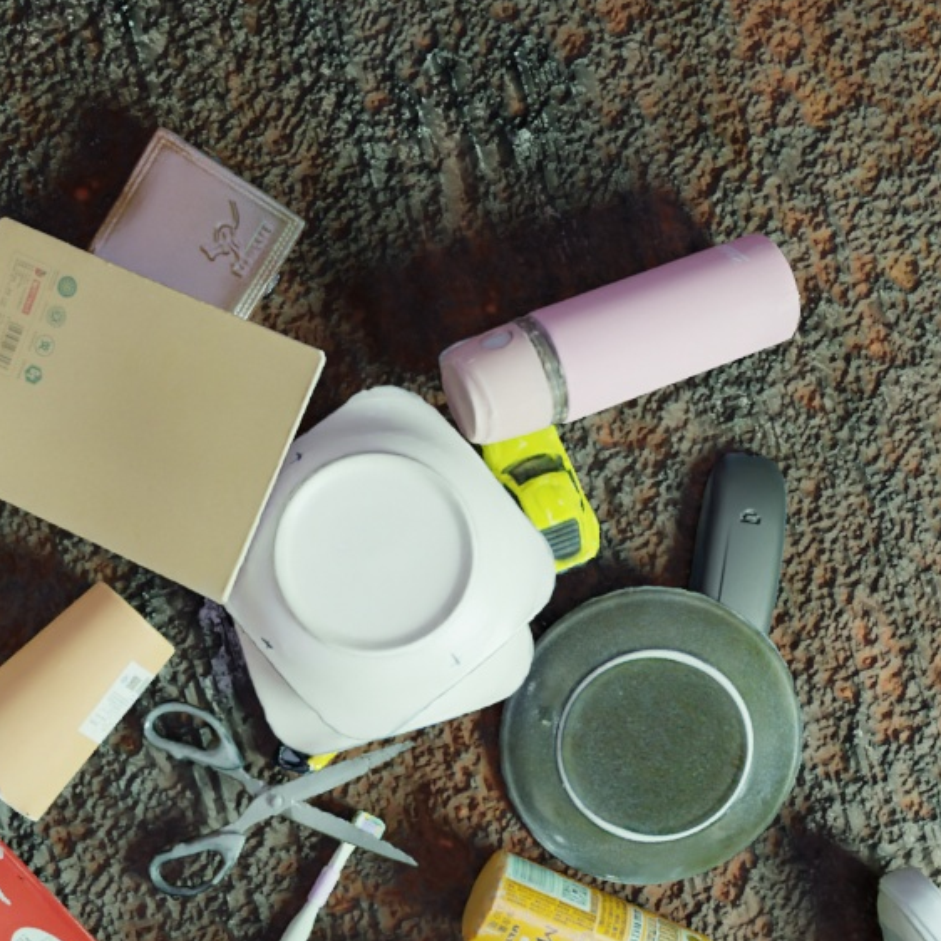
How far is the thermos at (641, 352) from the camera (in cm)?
87.7
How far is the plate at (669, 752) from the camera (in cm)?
89.2
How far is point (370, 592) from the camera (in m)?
0.82
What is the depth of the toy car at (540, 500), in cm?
88.8
